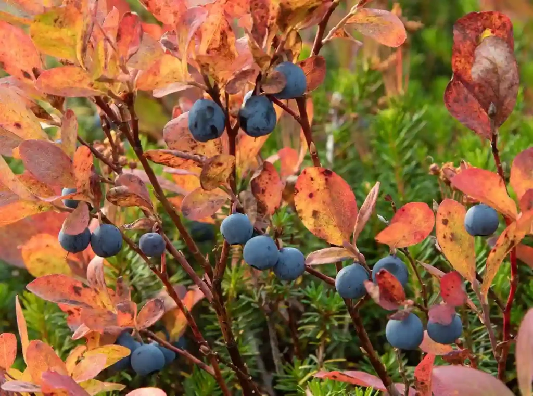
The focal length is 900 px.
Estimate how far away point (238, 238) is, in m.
0.211
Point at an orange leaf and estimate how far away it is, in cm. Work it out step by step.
Pixel: (456, 239)
Edge pixels: (444, 200), (470, 281)
Span in pixels = sqrt((470 - 444)^2 + (281 - 200)^2) = 85 px
Actual span ≈ 1.8 cm
Depth = focal length * actual span / span in pixels = 900 * 1.8 / 85 = 19.1 cm
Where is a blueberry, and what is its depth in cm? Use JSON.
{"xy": [206, 120], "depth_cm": 19.9}
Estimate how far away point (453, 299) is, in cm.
18.4
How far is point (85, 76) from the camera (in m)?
0.196
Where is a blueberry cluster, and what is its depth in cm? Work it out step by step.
Pixel: (263, 248)
Edge pixels: (222, 221), (301, 273)
Span in pixels = sqrt((301 - 222)^2 + (273 - 221)^2) = 95 px
Actual span ≈ 2.2 cm
Depth = focal length * actual span / span in pixels = 900 * 2.2 / 95 = 20.8 cm
